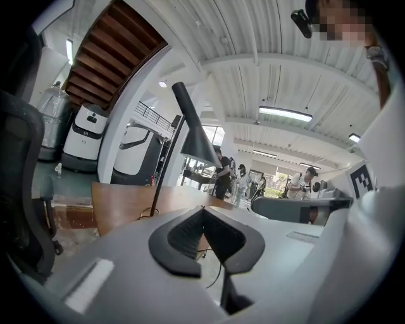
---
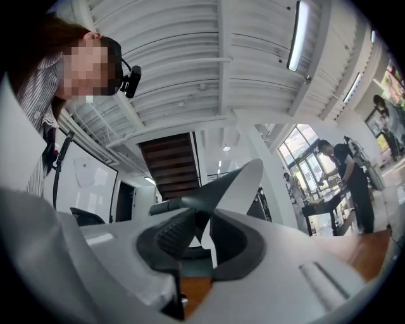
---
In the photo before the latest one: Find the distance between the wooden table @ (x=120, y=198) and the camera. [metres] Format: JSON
{"answer_m": 0.37}

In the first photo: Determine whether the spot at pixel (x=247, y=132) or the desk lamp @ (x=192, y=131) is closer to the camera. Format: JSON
{"answer": "desk lamp @ (x=192, y=131)"}

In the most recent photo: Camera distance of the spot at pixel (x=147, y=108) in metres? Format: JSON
{"answer_m": 1.51}

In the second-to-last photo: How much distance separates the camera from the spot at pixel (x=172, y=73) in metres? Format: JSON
{"answer_m": 4.12}

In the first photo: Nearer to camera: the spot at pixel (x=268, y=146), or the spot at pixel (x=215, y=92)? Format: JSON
{"answer": "spot at pixel (x=215, y=92)"}

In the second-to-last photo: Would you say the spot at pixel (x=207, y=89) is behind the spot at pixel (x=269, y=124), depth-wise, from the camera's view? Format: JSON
{"answer": false}

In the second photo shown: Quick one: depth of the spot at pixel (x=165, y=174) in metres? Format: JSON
{"answer_m": 2.44}

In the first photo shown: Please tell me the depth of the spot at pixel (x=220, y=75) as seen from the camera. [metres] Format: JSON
{"answer_m": 1.58}

